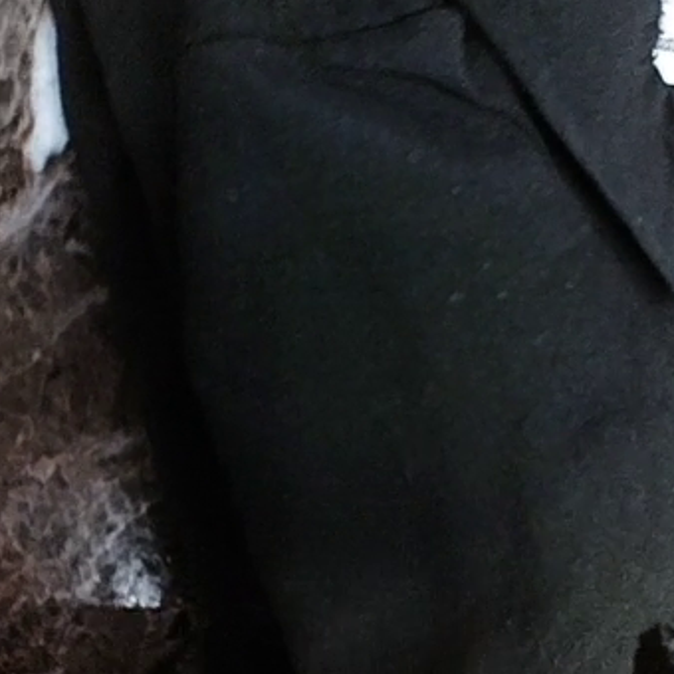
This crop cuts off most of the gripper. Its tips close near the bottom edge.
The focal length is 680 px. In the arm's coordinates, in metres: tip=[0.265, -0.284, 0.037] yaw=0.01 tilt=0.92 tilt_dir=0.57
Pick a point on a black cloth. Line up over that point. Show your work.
Black cloth: at (405, 191)
Going straight down, the gripper lands at: (429, 668)
Offset right in the picture ~ -0.006 m
Offset up in the picture ~ 0.069 m
Picture right, in the arm's axes = (cos(yaw), sin(yaw)) = (cos(0.01), sin(0.01)) = (1.000, 0.010)
Picture up, in the arm's axes = (-sin(yaw), cos(yaw)) = (-0.010, 1.000)
Move = offset right * picture right + offset up * picture up = -0.006 * (1.000, 0.010) + 0.069 * (-0.010, 1.000) = (-0.007, 0.069) m
New position = tip + move = (0.265, -0.284) + (-0.007, 0.069) = (0.258, -0.215) m
Length of the move = sqrt((-0.007)**2 + 0.069**2) = 0.069 m
Already lined up (within 0.02 m)? 0.069 >= 0.02, so no
